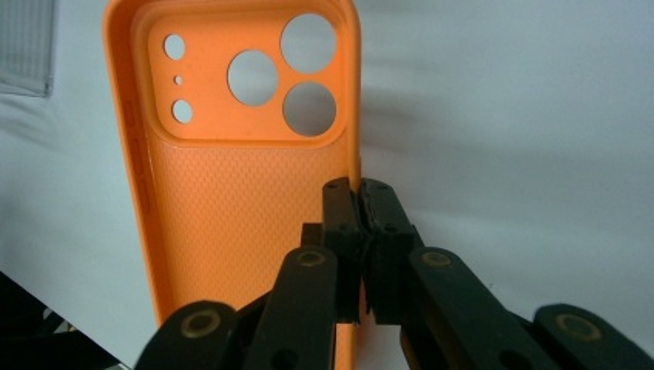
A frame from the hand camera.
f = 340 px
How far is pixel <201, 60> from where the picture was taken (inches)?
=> 4
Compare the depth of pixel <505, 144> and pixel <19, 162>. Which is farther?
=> pixel <19, 162>
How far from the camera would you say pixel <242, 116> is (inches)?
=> 4
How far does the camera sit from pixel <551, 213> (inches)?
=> 4
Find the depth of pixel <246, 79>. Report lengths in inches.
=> 6
